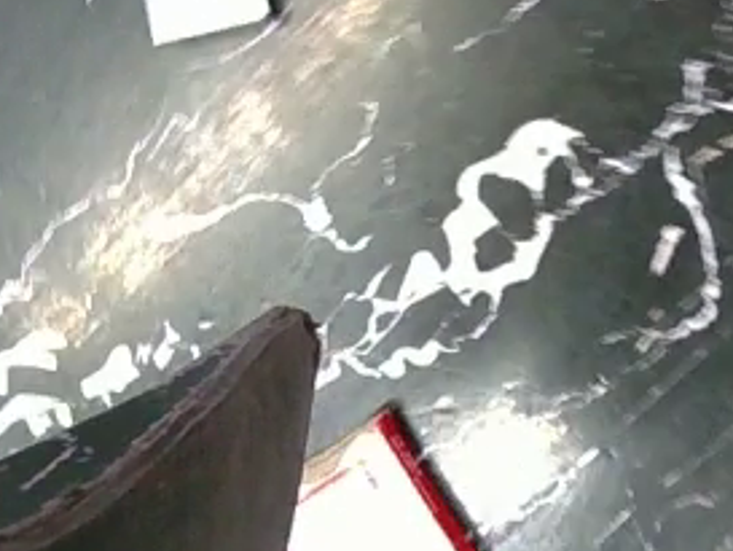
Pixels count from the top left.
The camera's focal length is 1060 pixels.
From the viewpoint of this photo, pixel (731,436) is 222 mm away.
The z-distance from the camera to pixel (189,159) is 248 mm.
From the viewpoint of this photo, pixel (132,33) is 248 mm away.
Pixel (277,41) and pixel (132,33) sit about 34 mm from each other.
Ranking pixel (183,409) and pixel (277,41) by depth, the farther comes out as pixel (277,41).
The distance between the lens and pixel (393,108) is 234 mm.
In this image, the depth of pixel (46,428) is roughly 264 mm.
